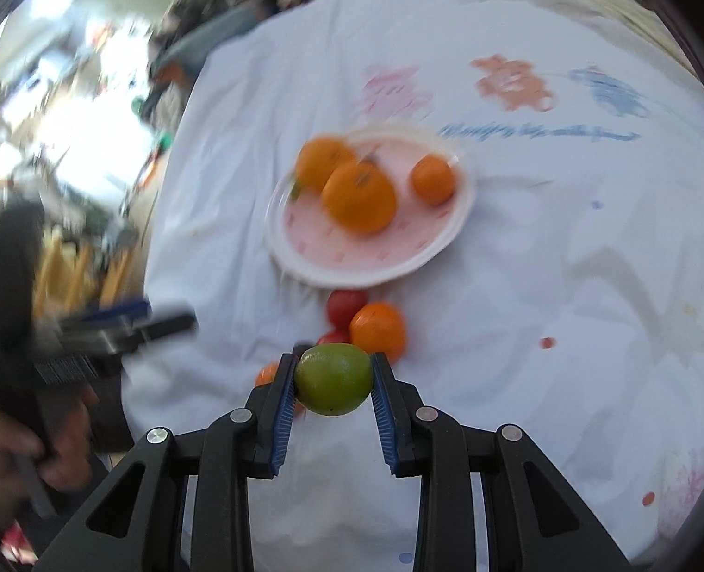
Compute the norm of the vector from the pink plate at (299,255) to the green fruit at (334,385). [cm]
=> roughly 17.0 cm
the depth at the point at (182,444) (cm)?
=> roughly 6.1 cm
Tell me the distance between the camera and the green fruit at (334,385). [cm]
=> roughly 10.0 cm
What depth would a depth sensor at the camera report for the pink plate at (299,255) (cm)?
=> roughly 25.2 cm
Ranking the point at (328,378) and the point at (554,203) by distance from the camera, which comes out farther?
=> the point at (554,203)
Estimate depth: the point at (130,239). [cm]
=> roughly 140.8 cm
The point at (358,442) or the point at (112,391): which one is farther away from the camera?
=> the point at (112,391)
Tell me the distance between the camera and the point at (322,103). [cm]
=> roughly 34.3 cm
